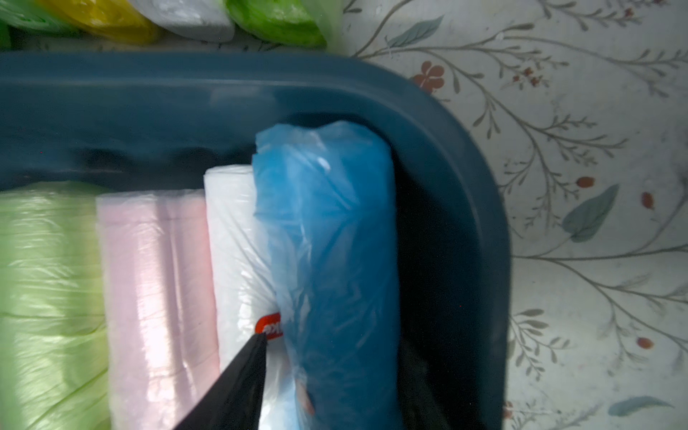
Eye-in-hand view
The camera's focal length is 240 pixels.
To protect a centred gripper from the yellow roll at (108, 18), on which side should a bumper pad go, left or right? left
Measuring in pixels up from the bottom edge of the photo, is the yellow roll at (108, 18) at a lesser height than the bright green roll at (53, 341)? no
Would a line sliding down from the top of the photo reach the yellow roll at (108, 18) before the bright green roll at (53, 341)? yes
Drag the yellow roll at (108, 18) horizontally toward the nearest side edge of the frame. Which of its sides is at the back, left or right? right
